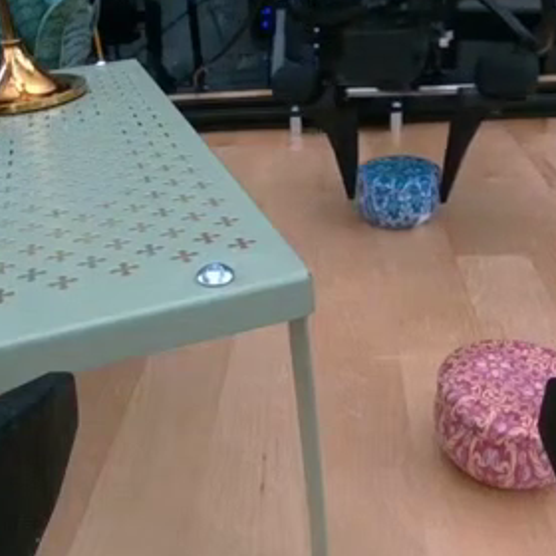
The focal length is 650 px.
the tin at (402,189) grip opening - 5.9 cm.
viewer distance to the tin at (402,189) - 48.4 cm.
